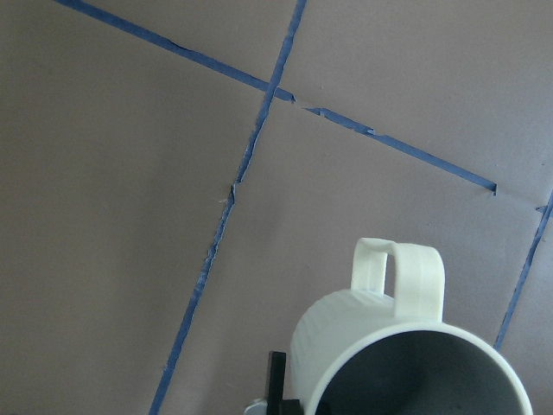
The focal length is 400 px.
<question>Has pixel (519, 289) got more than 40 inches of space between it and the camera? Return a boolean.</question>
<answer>false</answer>
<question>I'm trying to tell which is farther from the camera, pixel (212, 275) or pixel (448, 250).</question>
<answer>pixel (448, 250)</answer>
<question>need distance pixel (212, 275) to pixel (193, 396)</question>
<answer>5.2 inches</answer>
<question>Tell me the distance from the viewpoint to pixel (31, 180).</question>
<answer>14.6 inches</answer>
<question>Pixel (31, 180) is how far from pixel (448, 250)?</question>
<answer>18.0 inches</answer>
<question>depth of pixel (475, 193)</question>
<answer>19.3 inches</answer>
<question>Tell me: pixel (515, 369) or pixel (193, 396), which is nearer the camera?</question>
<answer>pixel (193, 396)</answer>
